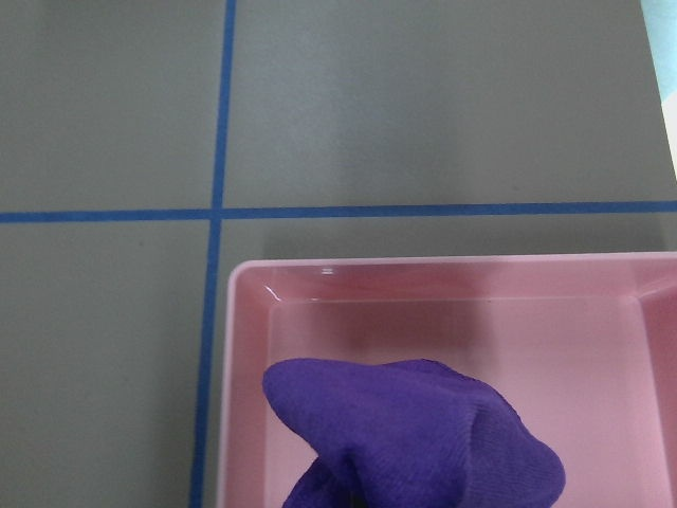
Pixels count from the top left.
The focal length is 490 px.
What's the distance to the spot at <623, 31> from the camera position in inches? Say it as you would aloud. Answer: Nineteen inches
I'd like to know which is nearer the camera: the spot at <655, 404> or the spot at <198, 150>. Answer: The spot at <655, 404>
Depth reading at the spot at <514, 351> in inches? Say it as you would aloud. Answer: Fifteen inches
